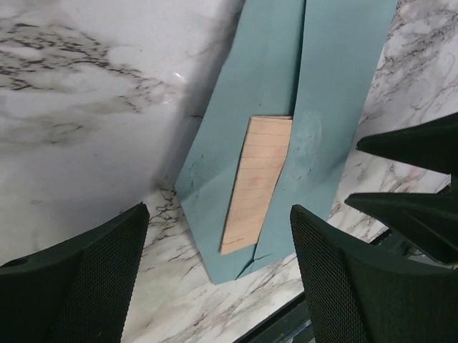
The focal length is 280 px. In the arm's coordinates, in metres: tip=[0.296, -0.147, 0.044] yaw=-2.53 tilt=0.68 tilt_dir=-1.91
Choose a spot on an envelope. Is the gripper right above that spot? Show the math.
Envelope: pixel (303, 60)
Spot straight below the gripper: (194, 187)
Error right in the picture ~ 0.077 m
Error up in the picture ~ 0.068 m
Picture right, in the arm's axes = (cos(yaw), sin(yaw)) = (cos(-2.53), sin(-2.53)) = (-0.819, -0.574)
Picture up, in the arm's axes = (-sin(yaw), cos(yaw)) = (0.574, -0.819)
Move = error right * picture right + error up * picture up = 0.077 * (-0.819, -0.574) + 0.068 * (0.574, -0.819) = (-0.024, -0.100) m
Goal = tip + move = (0.296, -0.147) + (-0.024, -0.100) = (0.272, -0.247) m
Distance to move = sqrt((-0.024)**2 + (-0.100)**2) = 0.103 m
Lined up (within 0.02 m)? 0.103 >= 0.02, so no
